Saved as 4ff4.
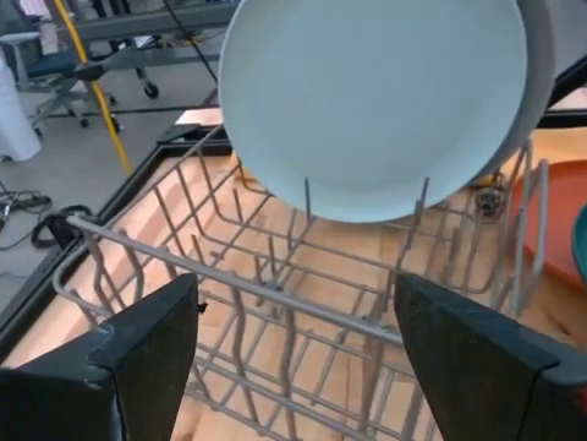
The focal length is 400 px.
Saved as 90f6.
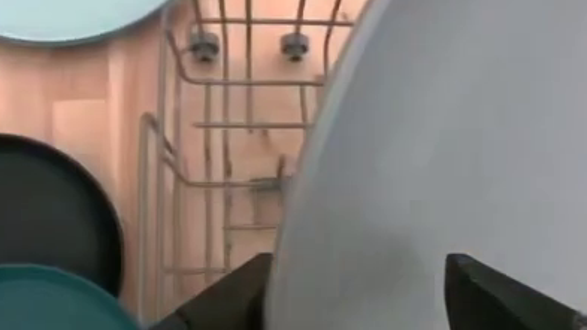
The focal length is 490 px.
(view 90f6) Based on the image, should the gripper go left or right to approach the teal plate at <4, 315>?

left

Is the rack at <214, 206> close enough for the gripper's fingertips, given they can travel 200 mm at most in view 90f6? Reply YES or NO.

NO

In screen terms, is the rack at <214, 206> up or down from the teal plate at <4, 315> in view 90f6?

up

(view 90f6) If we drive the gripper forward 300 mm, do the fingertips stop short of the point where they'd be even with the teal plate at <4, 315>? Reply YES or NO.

NO

